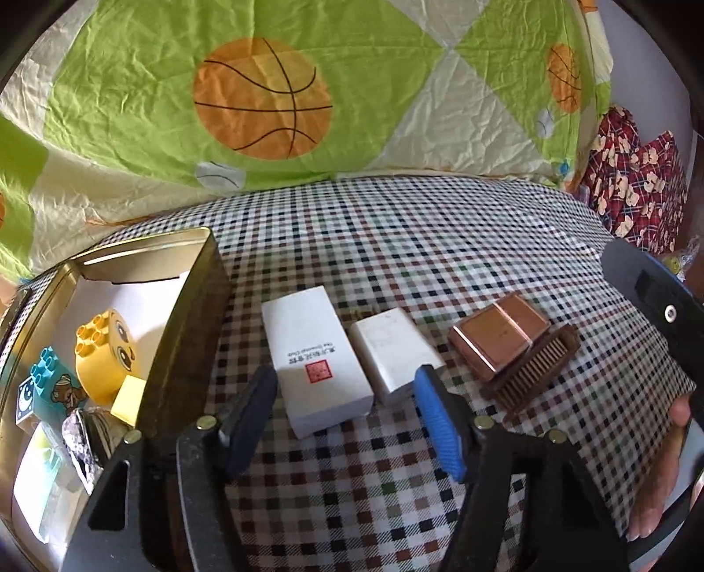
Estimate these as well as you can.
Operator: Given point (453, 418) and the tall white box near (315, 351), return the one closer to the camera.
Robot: Point (453, 418) is closest.
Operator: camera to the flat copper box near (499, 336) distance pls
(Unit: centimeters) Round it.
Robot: Depth: 15 centimeters.
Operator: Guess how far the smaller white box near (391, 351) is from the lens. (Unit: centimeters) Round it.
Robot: The smaller white box near (391, 351) sits about 14 centimeters away.
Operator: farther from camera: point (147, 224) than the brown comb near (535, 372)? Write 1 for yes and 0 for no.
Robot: 1
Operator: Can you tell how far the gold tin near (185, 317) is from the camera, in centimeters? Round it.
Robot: 13 centimeters from the camera.
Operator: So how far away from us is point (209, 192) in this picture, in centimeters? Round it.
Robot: Its depth is about 30 centimeters.
